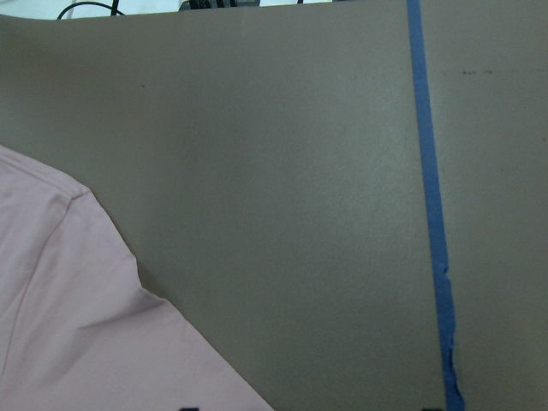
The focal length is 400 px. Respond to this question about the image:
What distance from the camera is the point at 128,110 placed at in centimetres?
31.0

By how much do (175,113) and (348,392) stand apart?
0.23m

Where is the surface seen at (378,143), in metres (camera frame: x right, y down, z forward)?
(0.073, -0.043, 0.277)

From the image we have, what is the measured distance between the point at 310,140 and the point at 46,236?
0.20 metres

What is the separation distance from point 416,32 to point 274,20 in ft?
0.38

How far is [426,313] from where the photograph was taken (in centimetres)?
23.3

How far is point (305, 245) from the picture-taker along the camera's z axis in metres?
0.26

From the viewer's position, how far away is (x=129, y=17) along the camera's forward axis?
0.35 meters

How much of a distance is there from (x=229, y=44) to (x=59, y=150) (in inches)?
6.22

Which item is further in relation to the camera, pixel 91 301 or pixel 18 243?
pixel 18 243

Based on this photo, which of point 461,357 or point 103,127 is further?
point 103,127

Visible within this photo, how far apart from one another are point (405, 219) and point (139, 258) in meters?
0.18

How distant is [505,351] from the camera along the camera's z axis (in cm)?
22.1

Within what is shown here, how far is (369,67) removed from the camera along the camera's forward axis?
0.991 feet

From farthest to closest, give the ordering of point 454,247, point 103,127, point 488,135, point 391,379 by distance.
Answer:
point 103,127 → point 488,135 → point 454,247 → point 391,379

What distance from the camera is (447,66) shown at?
295 millimetres

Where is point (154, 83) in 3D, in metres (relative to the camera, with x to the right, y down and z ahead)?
(-0.097, -0.097, 0.318)

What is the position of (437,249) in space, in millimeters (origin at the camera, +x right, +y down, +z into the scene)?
(101, 28, 246)

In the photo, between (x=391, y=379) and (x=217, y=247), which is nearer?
(x=391, y=379)

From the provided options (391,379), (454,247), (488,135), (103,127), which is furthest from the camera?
(103,127)

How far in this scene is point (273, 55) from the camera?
316mm

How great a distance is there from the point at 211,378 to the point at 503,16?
33.6cm

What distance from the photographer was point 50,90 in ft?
1.07
